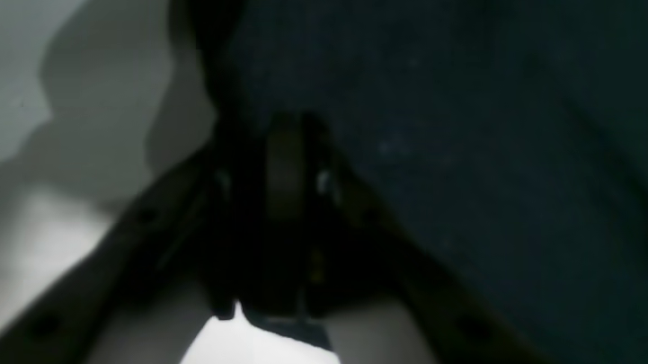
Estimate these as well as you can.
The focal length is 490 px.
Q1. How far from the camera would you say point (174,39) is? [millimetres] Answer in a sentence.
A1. In this image, the depth of point (174,39) is roughly 116 mm.

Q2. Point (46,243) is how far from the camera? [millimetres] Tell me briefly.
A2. The distance from the camera to point (46,243) is 109 mm.

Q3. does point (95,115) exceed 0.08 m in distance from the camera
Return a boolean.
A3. True

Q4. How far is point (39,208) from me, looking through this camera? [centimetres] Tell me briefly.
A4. The range from the camera to point (39,208) is 10.8 cm.

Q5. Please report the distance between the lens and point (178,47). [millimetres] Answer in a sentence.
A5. In this image, the depth of point (178,47) is roughly 116 mm.

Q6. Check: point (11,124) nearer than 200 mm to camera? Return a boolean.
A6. True

